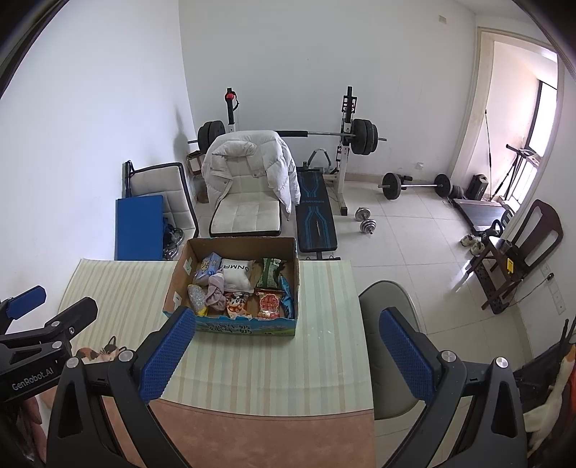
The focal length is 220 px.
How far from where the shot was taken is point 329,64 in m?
1.40

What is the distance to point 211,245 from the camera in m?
0.66

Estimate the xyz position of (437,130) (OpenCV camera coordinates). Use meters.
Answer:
(1.586, -1.162, 1.704)

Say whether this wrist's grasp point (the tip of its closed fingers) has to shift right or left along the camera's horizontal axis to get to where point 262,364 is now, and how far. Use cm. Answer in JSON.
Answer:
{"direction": "left", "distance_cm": 6.2}

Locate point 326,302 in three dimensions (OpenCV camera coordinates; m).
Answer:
(0.113, 0.177, 0.607)

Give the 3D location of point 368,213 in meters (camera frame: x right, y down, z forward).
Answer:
(0.700, -0.236, 1.805)

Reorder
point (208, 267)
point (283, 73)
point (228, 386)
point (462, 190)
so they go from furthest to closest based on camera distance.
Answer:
point (462, 190) > point (283, 73) > point (208, 267) > point (228, 386)

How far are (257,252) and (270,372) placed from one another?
0.34 meters

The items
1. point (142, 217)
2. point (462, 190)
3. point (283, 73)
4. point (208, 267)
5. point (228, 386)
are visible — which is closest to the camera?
point (228, 386)

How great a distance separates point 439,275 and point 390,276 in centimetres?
45.3

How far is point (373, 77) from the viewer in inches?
56.63

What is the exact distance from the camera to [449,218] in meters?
1.87

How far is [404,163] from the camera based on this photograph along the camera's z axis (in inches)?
81.20

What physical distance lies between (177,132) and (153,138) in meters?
0.37

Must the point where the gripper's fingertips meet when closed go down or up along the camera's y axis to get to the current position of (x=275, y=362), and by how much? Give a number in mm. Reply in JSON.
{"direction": "down", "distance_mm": 266}

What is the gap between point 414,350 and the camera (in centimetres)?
7.7

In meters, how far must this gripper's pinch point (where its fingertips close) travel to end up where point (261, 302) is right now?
0.45

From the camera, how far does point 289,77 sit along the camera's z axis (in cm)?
151.6

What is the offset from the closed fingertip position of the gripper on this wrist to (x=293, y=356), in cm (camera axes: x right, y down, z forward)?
(1.6, 25.4, 37.4)

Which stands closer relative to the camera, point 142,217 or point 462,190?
point 142,217

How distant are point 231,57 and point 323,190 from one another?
4.849 ft

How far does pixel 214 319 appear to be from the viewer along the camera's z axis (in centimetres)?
46.7

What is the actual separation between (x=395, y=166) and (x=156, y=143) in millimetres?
2281

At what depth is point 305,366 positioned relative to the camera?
0.48 meters

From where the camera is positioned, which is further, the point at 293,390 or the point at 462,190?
the point at 462,190

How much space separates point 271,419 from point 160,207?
3.652 feet

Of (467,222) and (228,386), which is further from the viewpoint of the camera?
(467,222)
